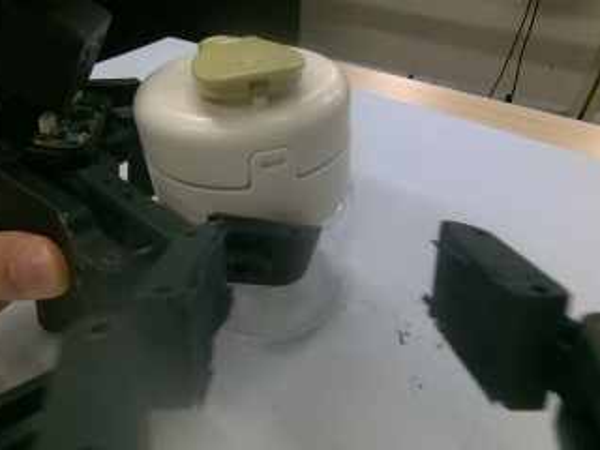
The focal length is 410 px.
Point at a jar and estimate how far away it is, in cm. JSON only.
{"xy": [244, 120], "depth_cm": 12.1}
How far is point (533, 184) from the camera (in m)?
0.281
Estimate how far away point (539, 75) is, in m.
1.288
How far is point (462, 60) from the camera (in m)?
1.370
